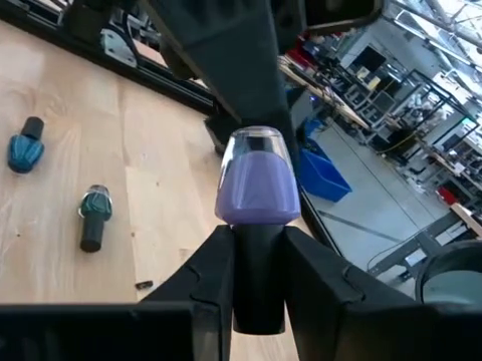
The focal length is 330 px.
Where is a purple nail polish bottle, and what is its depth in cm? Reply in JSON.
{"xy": [258, 188], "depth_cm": 9.8}
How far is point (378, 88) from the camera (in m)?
4.897
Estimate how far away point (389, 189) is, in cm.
439.9
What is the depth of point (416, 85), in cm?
469.4
